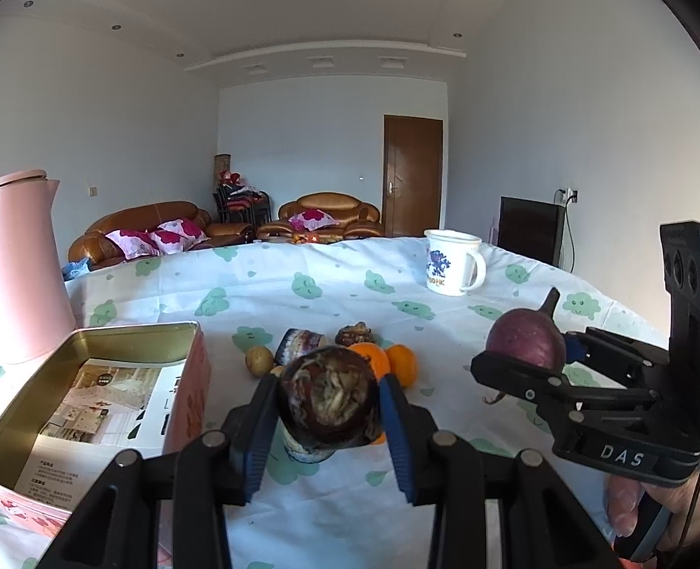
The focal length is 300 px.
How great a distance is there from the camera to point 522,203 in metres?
1.652

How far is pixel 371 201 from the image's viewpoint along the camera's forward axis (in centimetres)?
430.8

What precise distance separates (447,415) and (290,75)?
16.115ft

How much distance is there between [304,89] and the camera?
12.653 ft

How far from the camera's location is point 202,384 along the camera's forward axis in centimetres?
20.9

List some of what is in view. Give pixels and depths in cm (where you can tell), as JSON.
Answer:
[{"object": "small yellow-brown fruit", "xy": [259, 361], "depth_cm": 24.3}, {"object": "pink electric kettle", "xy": [19, 270]}, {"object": "stubby stem", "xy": [551, 301], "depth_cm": 14.9}, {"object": "printed leaflet", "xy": [107, 412], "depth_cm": 16.9}, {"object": "wooden door", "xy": [413, 174], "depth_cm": 419.9}, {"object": "tablecloth", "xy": [338, 284], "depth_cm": 49.0}]

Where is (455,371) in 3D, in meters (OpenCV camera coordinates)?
(0.103, 0.082, 0.269)

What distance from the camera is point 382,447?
0.179 m

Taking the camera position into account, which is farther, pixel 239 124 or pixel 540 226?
pixel 239 124

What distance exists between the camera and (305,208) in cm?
394.5

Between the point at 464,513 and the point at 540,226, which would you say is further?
the point at 540,226

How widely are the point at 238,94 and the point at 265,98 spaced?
49.8 cm

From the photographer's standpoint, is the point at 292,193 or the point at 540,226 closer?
the point at 540,226

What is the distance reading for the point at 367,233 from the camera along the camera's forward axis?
11.568 ft

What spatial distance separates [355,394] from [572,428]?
0.285 ft

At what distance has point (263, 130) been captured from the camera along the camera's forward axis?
13.305ft

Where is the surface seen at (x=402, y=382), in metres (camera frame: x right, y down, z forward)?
(0.043, 0.078, 0.230)

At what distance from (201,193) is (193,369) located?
4.406 metres
